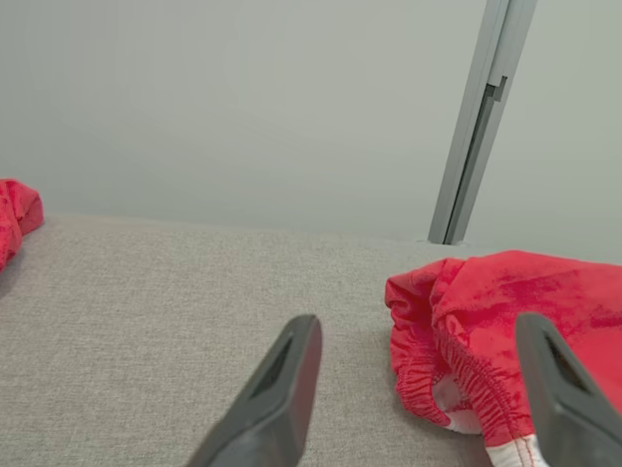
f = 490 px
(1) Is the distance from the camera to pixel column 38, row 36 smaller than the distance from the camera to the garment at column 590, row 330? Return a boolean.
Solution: false
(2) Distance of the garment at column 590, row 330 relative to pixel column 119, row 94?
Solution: 58.2 cm
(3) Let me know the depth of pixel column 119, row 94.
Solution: 63.9 cm
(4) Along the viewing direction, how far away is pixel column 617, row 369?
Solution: 22.0 cm
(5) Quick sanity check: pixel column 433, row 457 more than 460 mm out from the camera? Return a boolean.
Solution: false
